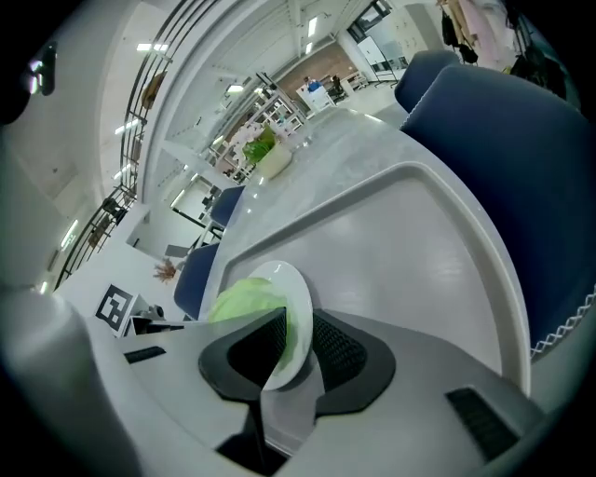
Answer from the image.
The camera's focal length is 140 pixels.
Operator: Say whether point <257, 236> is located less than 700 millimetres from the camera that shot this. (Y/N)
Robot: Y
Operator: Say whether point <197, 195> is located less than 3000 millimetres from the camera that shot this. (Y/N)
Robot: N
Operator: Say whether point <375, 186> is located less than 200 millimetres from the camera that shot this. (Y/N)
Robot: Y
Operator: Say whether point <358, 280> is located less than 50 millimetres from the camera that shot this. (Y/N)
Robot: N
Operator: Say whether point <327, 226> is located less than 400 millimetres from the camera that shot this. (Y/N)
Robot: Y
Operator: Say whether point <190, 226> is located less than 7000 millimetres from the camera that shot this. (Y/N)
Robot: Y
